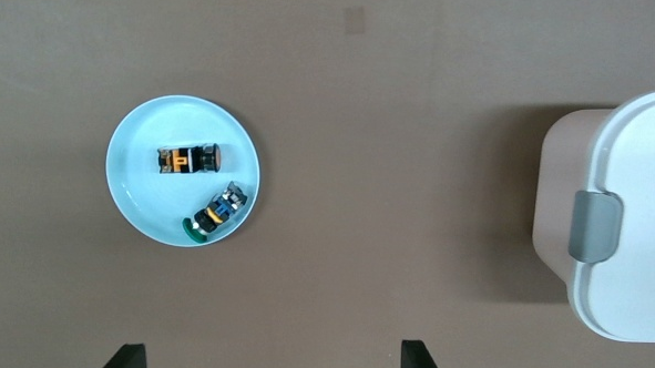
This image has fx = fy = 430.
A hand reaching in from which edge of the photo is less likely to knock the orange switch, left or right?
right
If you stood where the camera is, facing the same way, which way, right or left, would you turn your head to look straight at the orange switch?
left
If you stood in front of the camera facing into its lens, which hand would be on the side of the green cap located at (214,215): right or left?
right
